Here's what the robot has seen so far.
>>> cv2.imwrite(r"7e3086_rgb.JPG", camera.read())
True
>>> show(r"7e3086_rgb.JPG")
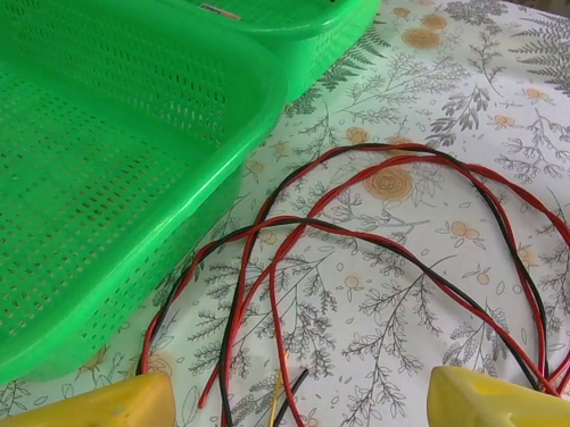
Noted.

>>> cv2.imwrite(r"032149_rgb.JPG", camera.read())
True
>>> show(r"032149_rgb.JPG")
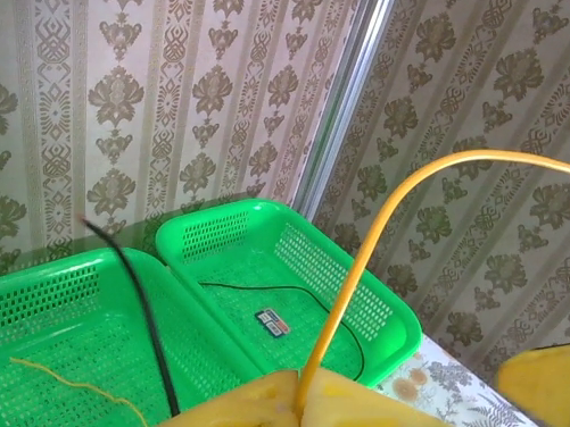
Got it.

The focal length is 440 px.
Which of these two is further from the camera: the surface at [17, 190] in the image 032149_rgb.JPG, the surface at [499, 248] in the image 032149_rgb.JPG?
The surface at [499, 248] in the image 032149_rgb.JPG.
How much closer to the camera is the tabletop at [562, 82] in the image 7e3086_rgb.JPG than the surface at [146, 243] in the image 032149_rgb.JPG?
266 millimetres.
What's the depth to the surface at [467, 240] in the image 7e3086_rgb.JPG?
~315 millimetres.
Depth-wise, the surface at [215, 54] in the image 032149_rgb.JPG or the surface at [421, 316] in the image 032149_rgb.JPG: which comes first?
The surface at [215, 54] in the image 032149_rgb.JPG.
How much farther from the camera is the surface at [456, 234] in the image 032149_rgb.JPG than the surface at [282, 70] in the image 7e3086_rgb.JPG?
467 millimetres.
